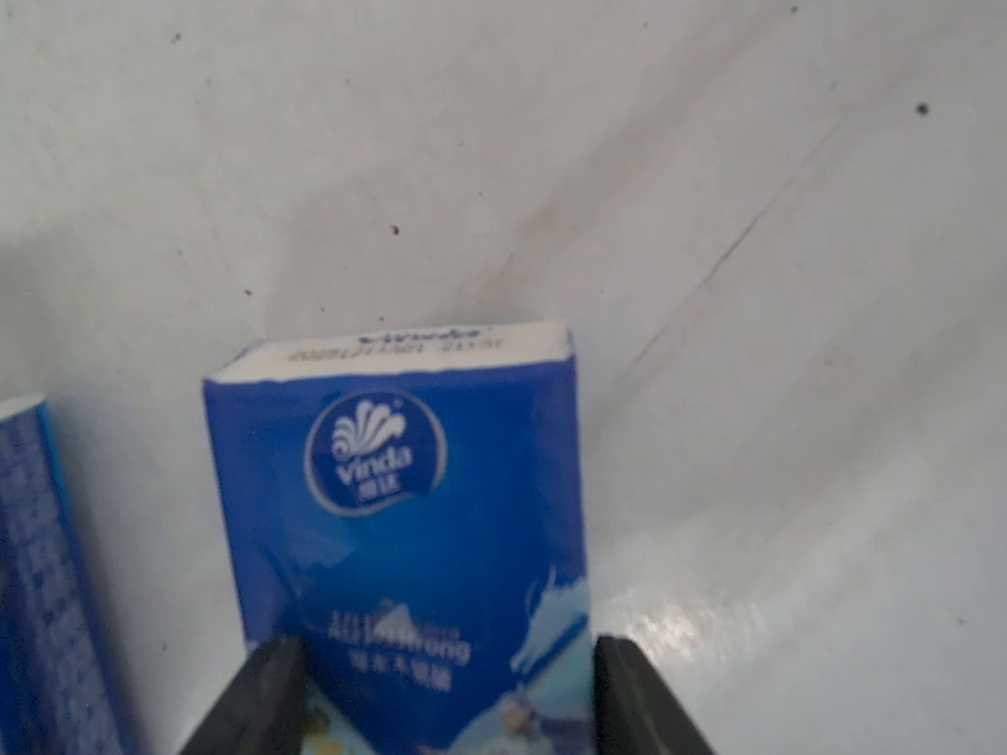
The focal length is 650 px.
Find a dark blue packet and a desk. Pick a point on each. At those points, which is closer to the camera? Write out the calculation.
Dark blue packet: pixel (398, 509), depth ~ 7.9 cm
Desk: pixel (851, 226), depth ~ 10.4 cm
Compare the depths: 7.9 < 10.4
Closer to the camera: dark blue packet
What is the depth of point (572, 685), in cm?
8.2
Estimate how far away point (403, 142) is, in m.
0.105
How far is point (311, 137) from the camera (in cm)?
10.5
